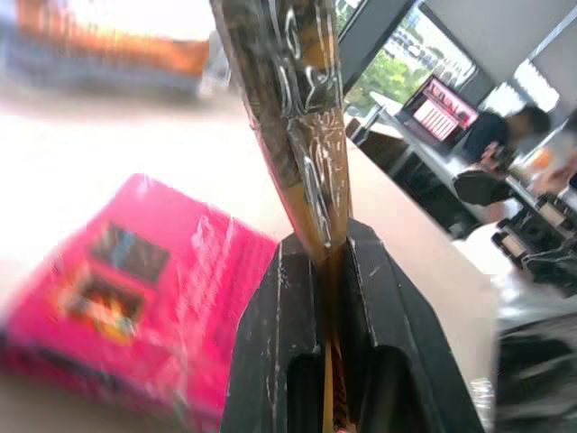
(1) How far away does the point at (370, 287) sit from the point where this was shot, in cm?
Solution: 6.4 cm
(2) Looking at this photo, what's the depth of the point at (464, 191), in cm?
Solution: 28.1 cm
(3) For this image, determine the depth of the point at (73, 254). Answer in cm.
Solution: 18.6 cm
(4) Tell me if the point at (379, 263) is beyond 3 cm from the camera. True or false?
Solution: true
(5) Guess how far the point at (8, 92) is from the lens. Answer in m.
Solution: 0.284 m
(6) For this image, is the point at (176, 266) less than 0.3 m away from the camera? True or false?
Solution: true
